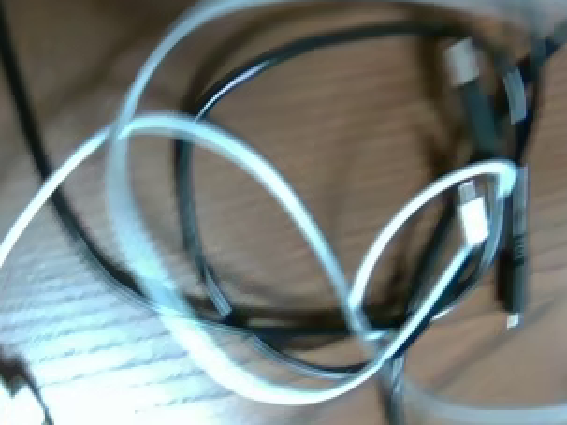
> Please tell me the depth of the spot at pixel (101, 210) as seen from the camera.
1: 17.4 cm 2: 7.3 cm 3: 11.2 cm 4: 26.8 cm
1
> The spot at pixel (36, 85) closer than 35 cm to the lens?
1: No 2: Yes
2
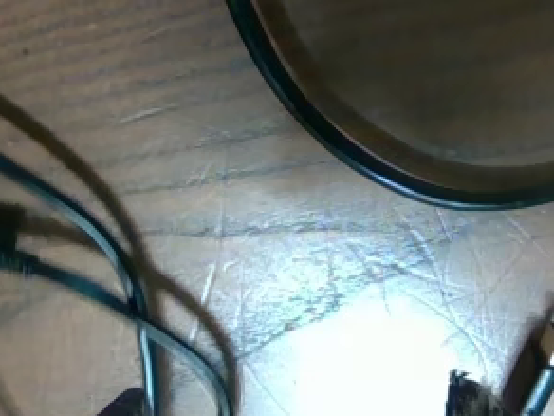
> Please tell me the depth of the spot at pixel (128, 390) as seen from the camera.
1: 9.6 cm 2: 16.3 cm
2
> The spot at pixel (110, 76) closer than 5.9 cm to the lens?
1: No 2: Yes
1
